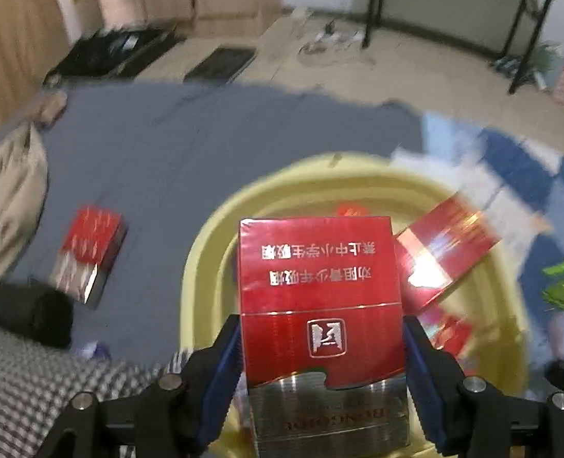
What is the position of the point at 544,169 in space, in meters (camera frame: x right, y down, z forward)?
(0.337, -0.084, 0.304)

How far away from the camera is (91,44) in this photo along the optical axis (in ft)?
4.417

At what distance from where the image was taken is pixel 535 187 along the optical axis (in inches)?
11.44

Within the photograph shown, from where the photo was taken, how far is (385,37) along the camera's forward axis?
1.502m

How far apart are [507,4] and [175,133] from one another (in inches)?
79.88

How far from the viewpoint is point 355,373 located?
0.297ft

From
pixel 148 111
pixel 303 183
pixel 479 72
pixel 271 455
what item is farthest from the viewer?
pixel 479 72

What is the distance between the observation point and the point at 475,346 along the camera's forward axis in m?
0.208

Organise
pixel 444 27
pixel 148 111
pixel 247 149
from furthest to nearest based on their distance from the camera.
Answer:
pixel 444 27 > pixel 148 111 > pixel 247 149

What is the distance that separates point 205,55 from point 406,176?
1502 millimetres

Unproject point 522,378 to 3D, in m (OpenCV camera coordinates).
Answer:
(0.177, 0.112, 0.167)

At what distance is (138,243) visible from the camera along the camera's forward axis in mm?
286

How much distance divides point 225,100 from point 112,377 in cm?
33.9

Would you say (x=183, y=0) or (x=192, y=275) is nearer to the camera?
(x=192, y=275)

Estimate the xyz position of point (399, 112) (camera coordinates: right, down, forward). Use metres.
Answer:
(0.146, -0.151, 0.366)

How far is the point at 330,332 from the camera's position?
0.094 metres

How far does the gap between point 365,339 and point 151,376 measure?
17.1 cm

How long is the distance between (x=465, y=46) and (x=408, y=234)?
197.7cm

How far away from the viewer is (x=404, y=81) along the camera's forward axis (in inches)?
48.55

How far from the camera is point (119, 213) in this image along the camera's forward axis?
1.000 feet

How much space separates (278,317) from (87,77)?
1.670 metres

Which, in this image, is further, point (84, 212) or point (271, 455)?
point (84, 212)

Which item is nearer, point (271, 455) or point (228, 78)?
point (271, 455)
